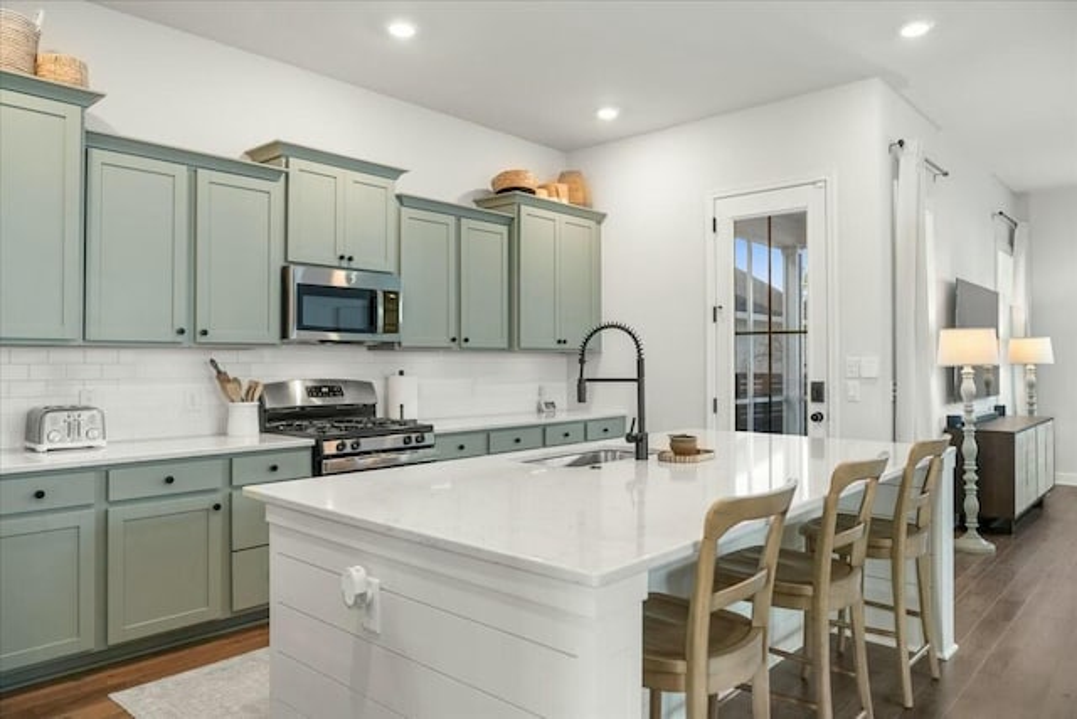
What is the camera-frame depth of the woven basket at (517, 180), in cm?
554.7
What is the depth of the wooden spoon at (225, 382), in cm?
407.0
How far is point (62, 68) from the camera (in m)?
3.344
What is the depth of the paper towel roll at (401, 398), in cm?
489.5
